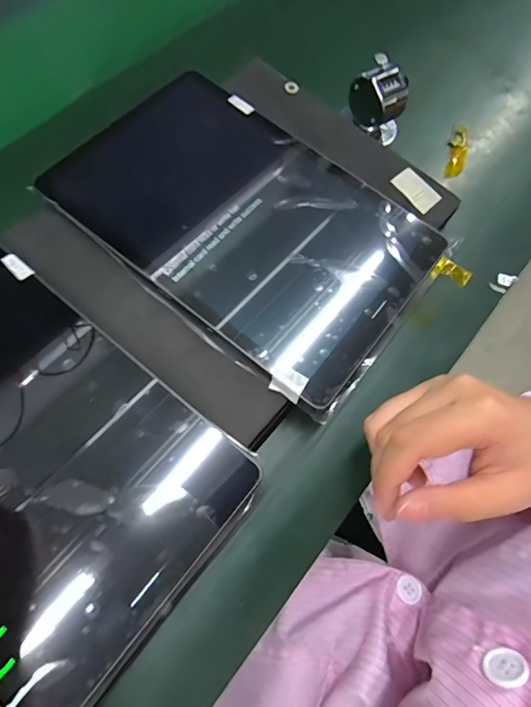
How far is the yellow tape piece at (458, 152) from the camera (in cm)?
39.0
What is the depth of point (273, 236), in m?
0.29
